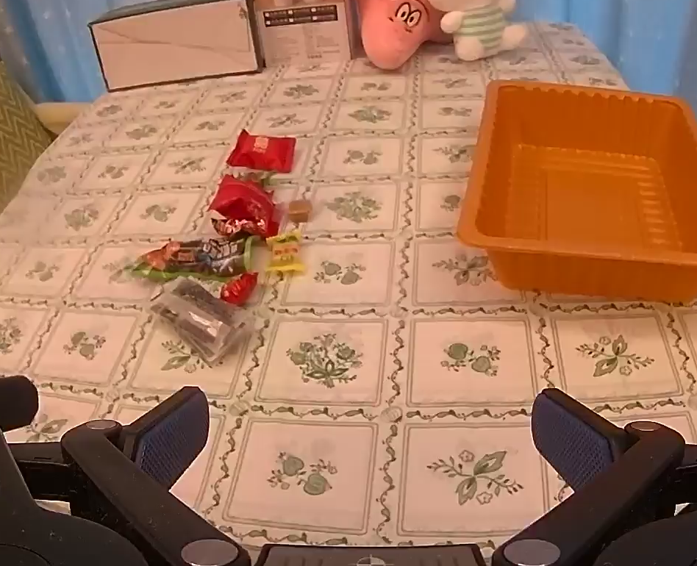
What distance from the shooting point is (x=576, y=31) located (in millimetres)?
806

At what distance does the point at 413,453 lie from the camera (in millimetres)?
317

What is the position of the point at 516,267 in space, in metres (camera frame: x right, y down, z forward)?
(0.117, -0.010, 0.374)

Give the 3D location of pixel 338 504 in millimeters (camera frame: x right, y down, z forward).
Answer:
(-6, 127, 298)

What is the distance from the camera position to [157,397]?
370 mm

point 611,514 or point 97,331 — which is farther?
point 97,331

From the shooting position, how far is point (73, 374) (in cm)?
39.2

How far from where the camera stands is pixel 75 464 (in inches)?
2.98

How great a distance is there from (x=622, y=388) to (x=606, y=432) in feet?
0.894

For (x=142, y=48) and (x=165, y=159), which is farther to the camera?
(x=142, y=48)

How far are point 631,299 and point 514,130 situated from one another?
0.772 ft

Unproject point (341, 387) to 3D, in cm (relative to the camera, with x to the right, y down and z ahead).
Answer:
(-0.5, 6.8, 36.0)

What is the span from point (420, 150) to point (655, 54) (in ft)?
2.124

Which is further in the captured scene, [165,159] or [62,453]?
[165,159]

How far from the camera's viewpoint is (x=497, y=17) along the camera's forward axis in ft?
2.257

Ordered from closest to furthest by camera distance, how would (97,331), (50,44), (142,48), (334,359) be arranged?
(334,359), (97,331), (142,48), (50,44)

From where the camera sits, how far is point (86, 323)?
1.417 ft

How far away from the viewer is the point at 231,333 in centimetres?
38.4

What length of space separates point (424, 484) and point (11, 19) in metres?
1.649

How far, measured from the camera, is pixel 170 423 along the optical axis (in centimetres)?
10.6

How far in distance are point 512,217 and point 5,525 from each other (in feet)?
1.493

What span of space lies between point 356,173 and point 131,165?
27.9 cm

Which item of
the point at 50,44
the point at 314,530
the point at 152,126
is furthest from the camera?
the point at 50,44
